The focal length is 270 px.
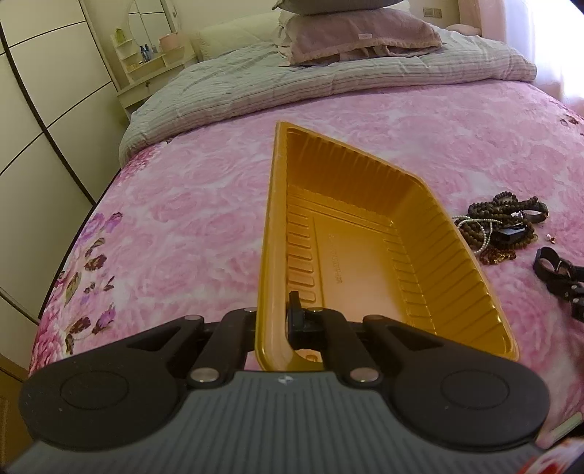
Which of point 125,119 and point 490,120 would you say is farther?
point 125,119

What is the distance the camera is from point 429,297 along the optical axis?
23.2 centimetres

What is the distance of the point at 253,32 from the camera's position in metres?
1.419

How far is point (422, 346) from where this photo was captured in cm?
7.3

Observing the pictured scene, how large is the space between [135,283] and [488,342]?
429mm

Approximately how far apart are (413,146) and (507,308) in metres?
0.348

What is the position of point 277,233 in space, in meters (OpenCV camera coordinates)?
(-0.004, 0.001, 0.148)

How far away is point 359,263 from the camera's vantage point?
9.78 inches

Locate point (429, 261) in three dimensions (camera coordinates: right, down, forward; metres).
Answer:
(0.147, 0.031, 0.250)

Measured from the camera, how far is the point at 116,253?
0.418 m

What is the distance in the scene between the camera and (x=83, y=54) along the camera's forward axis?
4.122 ft

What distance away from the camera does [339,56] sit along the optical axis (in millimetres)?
651

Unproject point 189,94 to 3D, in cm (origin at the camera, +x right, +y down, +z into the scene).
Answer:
(-29.0, -41.3, 71.0)

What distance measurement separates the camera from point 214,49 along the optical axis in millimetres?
1516

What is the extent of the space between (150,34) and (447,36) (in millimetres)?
1988

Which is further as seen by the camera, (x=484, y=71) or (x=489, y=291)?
(x=484, y=71)

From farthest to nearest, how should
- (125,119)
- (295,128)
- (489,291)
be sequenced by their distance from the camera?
(125,119) → (295,128) → (489,291)

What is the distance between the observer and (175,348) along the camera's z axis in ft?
0.230

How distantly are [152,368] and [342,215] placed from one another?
0.876ft

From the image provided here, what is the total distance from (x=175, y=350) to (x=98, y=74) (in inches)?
91.80

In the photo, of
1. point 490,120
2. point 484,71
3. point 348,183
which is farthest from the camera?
point 484,71

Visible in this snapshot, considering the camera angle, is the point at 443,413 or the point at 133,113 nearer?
the point at 443,413

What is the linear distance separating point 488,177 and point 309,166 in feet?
1.062
